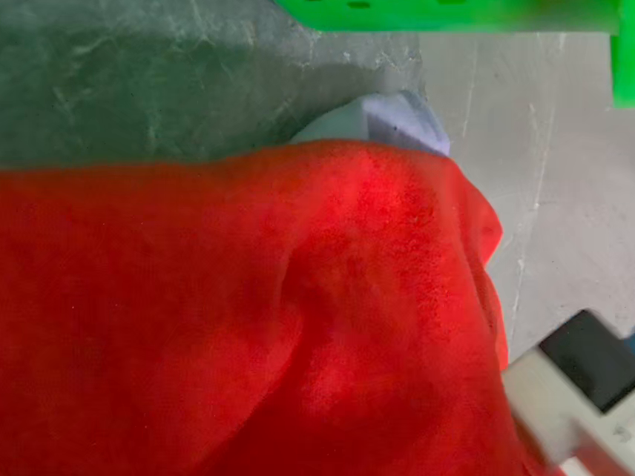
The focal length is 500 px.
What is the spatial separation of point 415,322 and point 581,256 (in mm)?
236

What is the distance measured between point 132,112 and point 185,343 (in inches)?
1.90

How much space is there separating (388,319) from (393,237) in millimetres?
20

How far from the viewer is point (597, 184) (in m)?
0.29

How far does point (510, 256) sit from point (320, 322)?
0.25 meters

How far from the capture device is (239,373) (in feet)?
0.31

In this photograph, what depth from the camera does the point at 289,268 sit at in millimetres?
112

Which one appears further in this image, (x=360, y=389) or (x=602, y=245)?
(x=602, y=245)

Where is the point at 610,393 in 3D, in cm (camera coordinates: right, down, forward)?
(9.2, 4.5, 14.6)

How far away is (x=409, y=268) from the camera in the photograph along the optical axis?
0.413 ft

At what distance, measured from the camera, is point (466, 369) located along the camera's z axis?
0.12m

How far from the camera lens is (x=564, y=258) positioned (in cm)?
31.3

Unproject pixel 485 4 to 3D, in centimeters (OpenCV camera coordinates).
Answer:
(4.0, -5.1, 11.5)

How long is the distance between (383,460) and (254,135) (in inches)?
3.38

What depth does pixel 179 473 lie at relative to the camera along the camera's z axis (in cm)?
8.7

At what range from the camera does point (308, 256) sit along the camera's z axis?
0.12 metres

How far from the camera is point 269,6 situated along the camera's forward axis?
14.9 cm

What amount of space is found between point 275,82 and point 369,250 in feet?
0.19

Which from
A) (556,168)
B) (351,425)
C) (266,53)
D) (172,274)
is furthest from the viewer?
(556,168)

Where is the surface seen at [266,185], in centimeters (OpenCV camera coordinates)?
(-0.9, -1.0, 9.9)

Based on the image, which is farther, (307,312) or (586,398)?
(586,398)

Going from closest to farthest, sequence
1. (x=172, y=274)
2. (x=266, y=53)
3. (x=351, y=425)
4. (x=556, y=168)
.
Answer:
(x=172, y=274) → (x=351, y=425) → (x=266, y=53) → (x=556, y=168)
